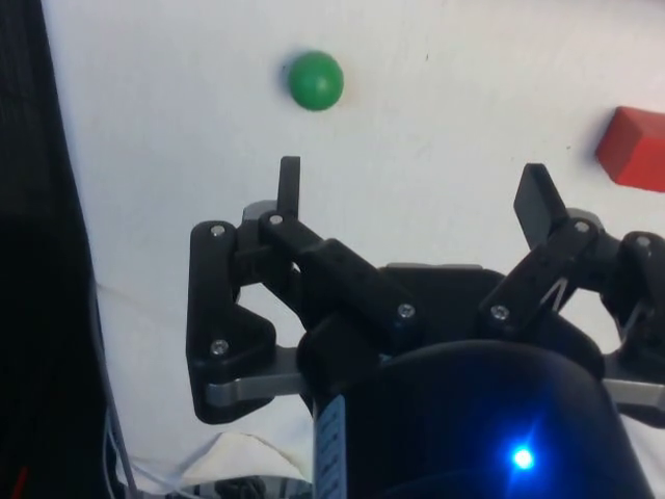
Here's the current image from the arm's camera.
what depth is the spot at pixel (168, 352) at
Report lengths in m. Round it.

Approximately 0.72 m.

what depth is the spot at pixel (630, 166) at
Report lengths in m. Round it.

Approximately 0.51 m.

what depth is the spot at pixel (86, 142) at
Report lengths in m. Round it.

Approximately 0.55 m.

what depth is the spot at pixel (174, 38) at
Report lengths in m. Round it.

Approximately 0.49 m.

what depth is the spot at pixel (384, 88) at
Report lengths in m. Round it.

Approximately 0.52 m.

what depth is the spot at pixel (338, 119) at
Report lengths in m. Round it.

Approximately 0.53 m.

